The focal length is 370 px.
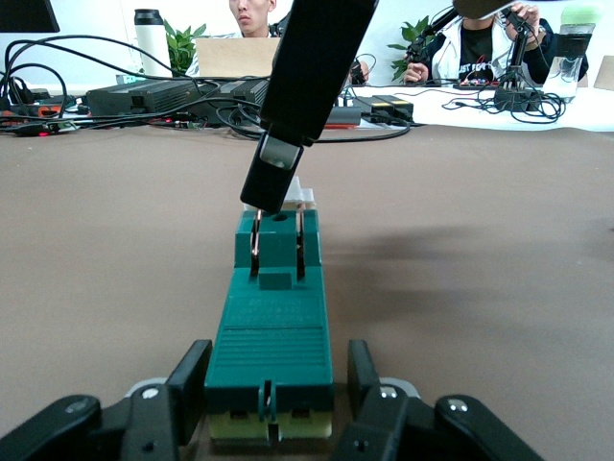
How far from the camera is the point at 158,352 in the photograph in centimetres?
17.6

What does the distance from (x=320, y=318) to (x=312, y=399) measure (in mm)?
35

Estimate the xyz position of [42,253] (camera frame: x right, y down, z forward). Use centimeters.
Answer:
(-18.8, 1.3, 25.9)

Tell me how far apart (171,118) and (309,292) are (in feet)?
1.825

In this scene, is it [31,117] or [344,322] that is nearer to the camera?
[344,322]

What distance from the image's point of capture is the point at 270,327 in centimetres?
14.6

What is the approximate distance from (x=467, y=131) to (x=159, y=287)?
21.53 inches

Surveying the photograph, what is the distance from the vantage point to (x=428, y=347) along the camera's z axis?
0.583 ft

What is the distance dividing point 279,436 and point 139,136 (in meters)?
0.551

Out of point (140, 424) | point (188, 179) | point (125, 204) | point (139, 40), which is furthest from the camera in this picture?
point (139, 40)

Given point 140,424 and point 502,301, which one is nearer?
point 140,424

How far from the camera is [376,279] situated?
229 millimetres

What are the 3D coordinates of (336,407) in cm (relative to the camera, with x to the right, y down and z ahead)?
(1.1, 7.0, 15.0)

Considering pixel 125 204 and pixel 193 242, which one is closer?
pixel 193 242

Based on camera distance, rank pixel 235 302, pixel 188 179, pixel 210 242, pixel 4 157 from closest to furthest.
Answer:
pixel 235 302, pixel 210 242, pixel 188 179, pixel 4 157

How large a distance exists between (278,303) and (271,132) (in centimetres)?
7.5

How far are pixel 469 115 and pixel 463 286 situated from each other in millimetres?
622

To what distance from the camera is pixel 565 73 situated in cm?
85.0

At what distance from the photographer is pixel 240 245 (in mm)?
181

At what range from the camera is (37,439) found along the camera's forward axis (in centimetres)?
9.4

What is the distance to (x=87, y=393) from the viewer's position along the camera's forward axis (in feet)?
0.510

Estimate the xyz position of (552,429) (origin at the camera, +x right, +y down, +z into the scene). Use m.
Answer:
(0.092, 0.074, 0.140)

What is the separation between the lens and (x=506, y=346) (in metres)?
0.178
